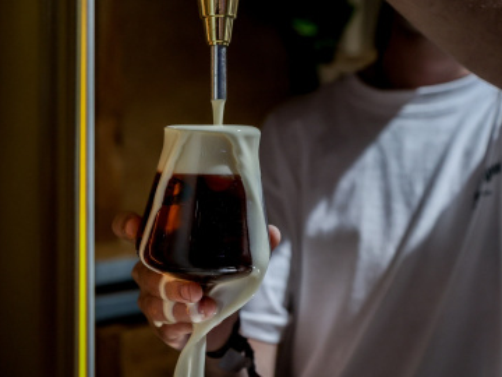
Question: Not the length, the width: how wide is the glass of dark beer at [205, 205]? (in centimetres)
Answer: 8.1 cm

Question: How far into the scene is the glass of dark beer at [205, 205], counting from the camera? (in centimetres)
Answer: 76.3 cm

